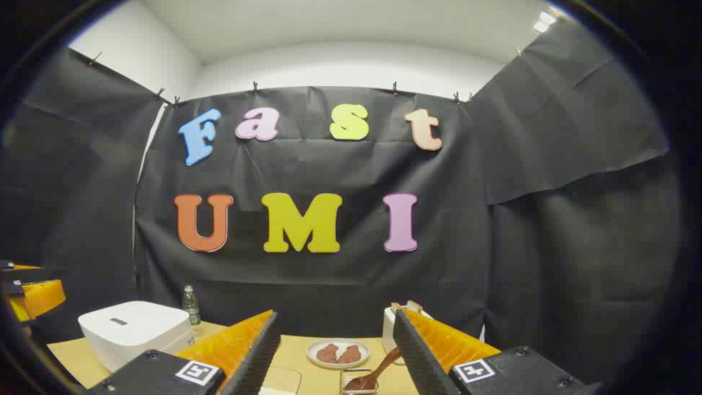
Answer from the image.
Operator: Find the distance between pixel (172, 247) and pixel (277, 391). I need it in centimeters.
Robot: 92.1 centimeters
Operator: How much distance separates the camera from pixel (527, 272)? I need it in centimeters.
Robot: 75.0 centimeters
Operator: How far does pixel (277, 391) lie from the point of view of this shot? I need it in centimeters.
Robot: 34.8 centimeters
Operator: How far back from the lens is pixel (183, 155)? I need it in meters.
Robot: 1.005 meters
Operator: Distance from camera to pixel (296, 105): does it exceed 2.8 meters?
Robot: no
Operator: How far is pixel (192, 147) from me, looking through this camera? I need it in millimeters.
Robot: 1027 millimeters
